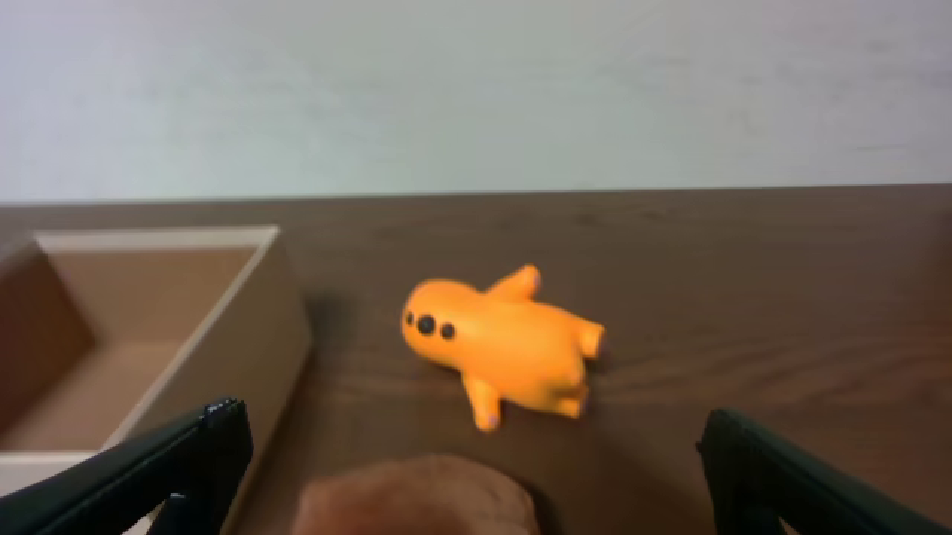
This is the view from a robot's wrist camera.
the yellow-orange toy lateral offset from jaws = Right 24 mm.
